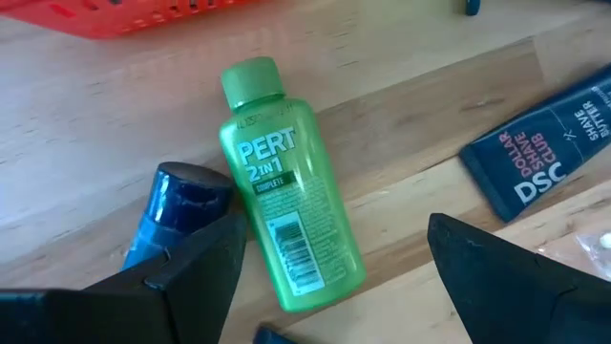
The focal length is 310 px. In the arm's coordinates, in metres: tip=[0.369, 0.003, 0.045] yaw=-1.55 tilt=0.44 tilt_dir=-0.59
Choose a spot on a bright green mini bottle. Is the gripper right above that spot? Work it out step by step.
Bright green mini bottle: at (287, 202)
Spot straight below the gripper: (330, 226)
Error right in the picture ≈ -0.016 m
Error up in the picture ≈ 0.009 m
Picture right, in the arm's axes = (cos(yaw), sin(yaw)) = (cos(-1.55), sin(-1.55)) = (0.021, -1.000)
Picture up, in the arm's axes = (-sin(yaw), cos(yaw)) = (1.000, 0.021)
Move = error right × picture right + error up × picture up = -0.016 × (0.021, -1.000) + 0.009 × (1.000, 0.021) = (0.009, 0.016) m
New position = tip + move = (0.369, 0.003) + (0.009, 0.016) = (0.378, 0.019) m
Distance to move = √(0.009² + 0.016²) = 0.018 m
Lined up (within 0.02 m)? 0.018 < 0.02, so yes
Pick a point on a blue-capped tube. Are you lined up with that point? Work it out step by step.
Blue-capped tube: at (177, 204)
Spot straight below the gripper: (330, 226)
Error right in the picture ≈ -0.053 m
Error up in the picture ≈ 0.009 m
Picture right, in the arm's axes = (cos(yaw), sin(yaw)) = (cos(-1.55), sin(-1.55)) = (0.021, -1.000)
Picture up, in the arm's axes = (-sin(yaw), cos(yaw)) = (1.000, 0.021)
Move = error right × picture right + error up × picture up = -0.053 × (0.021, -1.000) + 0.009 × (1.000, 0.021) = (0.008, 0.053) m
New position = tip + move = (0.369, 0.003) + (0.008, 0.053) = (0.377, 0.056) m
Distance to move = √(0.008² + 0.053²) = 0.054 m
Lined up (within 0.02 m)? 0.054 ≥ 0.02, so no
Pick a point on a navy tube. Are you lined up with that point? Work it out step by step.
Navy tube: at (544, 154)
Spot straight below the gripper: (330, 226)
Error right in the picture ≈ 0.109 m
Error up in the picture ≈ 0.029 m
Picture right, in the arm's axes = (cos(yaw), sin(yaw)) = (cos(-1.55), sin(-1.55)) = (0.021, -1.000)
Picture up, in the arm's axes = (-sin(yaw), cos(yaw)) = (1.000, 0.021)
Move = error right × picture right + error up × picture up = 0.109 × (0.021, -1.000) + 0.029 × (1.000, 0.021) = (0.031, -0.108) m
New position = tip + move = (0.369, 0.003) + (0.031, -0.108) = (0.400, -0.105) m
Distance to move = √(0.031² + (-0.108)²) = 0.112 m
Lined up (within 0.02 m)? 0.112 ≥ 0.02, so no
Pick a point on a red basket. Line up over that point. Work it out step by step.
Red basket: at (115, 14)
Spot straight below the gripper: (330, 226)
Error right in the picture ≈ -0.074 m
Error up in the picture ≈ 0.073 m
Picture right, in the arm's axes = (cos(yaw), sin(yaw)) = (cos(-1.55), sin(-1.55)) = (0.021, -1.000)
Picture up, in the arm's axes = (-sin(yaw), cos(yaw)) = (1.000, 0.021)
Move = error right × picture right + error up × picture up = -0.074 × (0.021, -1.000) + 0.073 × (1.000, 0.021) = (0.071, 0.076) m
New position = tip + move = (0.369, 0.003) + (0.071, 0.076) = (0.440, 0.079) m
Distance to move = √(0.071² + 0.076²) = 0.104 m
Lined up to begin with (within 0.02 m)? 0.104 ≥ 0.02, so no
